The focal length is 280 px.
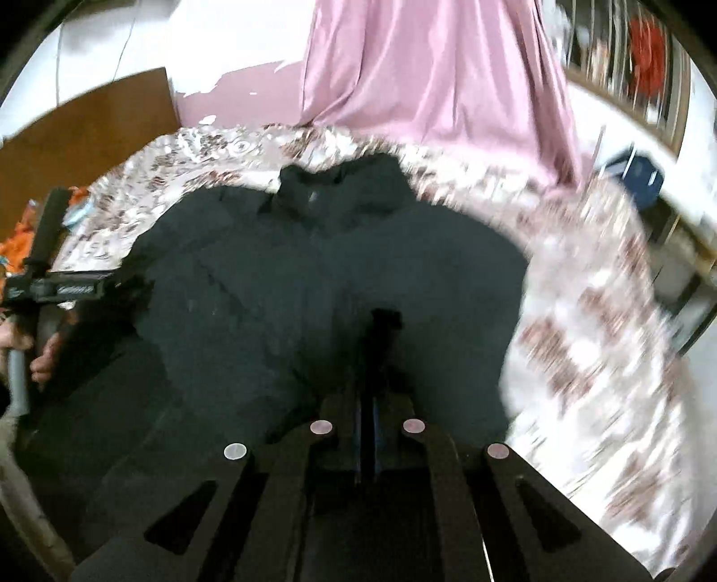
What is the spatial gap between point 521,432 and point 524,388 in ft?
0.154

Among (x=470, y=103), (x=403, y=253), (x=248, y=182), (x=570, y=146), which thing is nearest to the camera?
(x=403, y=253)

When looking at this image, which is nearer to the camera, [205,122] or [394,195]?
[394,195]

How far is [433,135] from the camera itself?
0.888 meters

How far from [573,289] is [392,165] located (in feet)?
1.452

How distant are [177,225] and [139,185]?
739 mm

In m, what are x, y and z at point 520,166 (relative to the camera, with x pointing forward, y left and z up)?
(0.782, -0.577, 0.491)

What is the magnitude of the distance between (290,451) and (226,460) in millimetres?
19

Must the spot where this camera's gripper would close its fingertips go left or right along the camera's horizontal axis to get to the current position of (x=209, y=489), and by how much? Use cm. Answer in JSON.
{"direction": "left", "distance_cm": 4.0}

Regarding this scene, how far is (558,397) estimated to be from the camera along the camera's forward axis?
0.764 feet

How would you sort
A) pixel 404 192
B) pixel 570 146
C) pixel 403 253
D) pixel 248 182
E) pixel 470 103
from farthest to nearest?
pixel 470 103 → pixel 570 146 → pixel 248 182 → pixel 404 192 → pixel 403 253

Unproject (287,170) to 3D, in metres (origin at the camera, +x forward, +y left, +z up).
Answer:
(0.394, 0.116, 0.211)

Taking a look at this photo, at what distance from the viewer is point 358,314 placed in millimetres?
235

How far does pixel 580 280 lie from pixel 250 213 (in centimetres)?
67.9

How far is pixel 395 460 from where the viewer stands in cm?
6.8

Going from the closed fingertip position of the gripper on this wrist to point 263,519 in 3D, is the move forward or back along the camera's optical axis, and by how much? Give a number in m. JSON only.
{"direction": "back", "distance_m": 0.086}

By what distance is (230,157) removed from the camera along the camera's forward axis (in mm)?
804

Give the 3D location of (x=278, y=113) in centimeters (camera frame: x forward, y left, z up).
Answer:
(101.5, 37.6, 87.6)

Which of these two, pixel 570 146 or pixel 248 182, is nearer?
pixel 248 182

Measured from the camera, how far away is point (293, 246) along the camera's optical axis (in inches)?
12.79

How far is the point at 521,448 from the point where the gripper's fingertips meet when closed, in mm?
182

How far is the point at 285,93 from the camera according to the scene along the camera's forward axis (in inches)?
36.89

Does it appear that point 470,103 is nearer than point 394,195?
No

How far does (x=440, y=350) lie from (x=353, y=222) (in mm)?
215

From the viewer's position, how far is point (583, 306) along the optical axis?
1.366ft

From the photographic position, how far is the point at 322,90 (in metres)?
0.824

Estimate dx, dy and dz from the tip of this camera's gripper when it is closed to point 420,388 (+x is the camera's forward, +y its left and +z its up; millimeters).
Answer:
(56, -41, -24)
